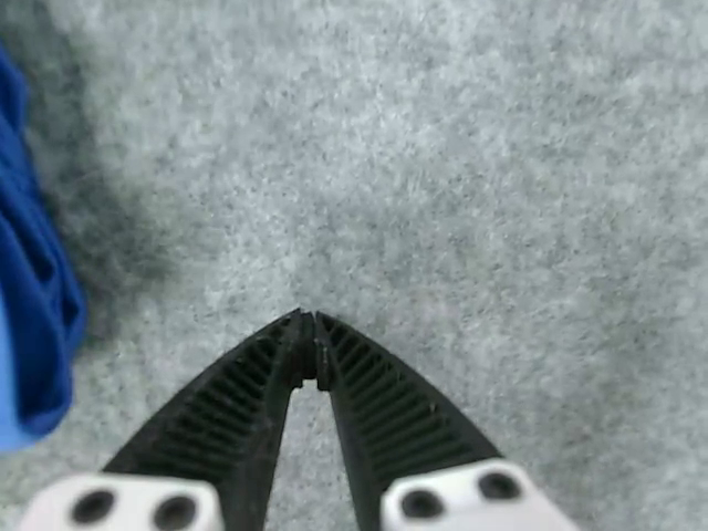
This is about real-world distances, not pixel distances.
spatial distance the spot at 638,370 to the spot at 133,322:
13.5 cm
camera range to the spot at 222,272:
12.4 cm
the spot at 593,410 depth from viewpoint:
14.1 cm
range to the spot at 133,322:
12.5 cm
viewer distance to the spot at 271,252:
12.4 cm
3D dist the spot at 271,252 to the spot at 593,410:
9.9 cm
